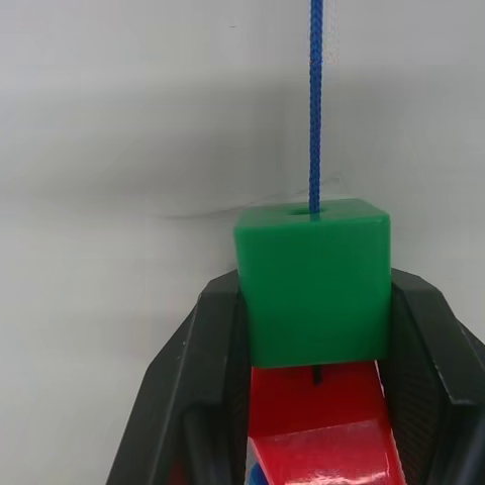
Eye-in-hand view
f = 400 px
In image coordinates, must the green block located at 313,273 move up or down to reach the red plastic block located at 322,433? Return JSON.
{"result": "down"}
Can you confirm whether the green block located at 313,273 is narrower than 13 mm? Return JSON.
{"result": false}
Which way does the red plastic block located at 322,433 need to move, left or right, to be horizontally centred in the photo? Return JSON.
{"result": "left"}
